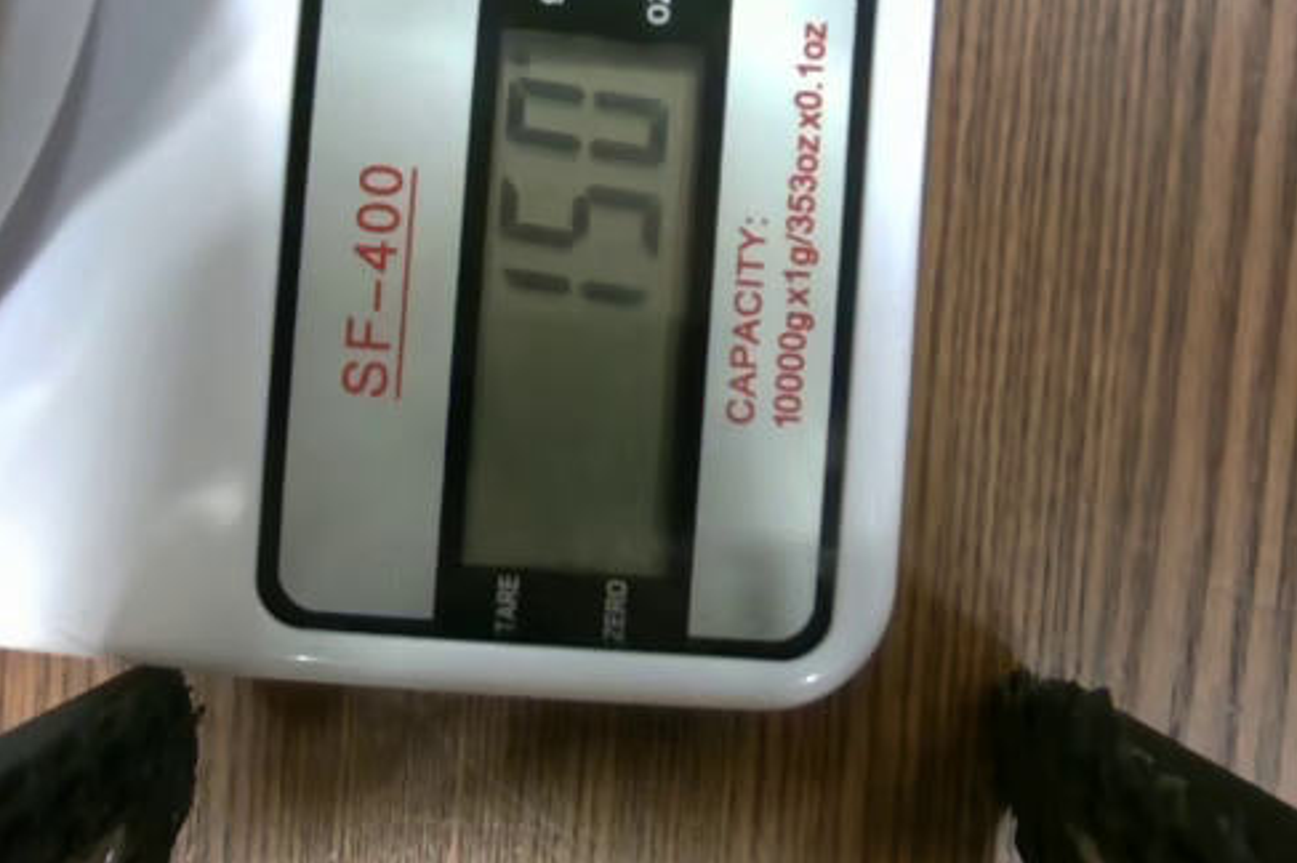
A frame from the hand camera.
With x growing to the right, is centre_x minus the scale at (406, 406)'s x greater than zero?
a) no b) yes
b) yes
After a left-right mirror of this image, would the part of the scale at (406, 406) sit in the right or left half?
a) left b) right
b) right
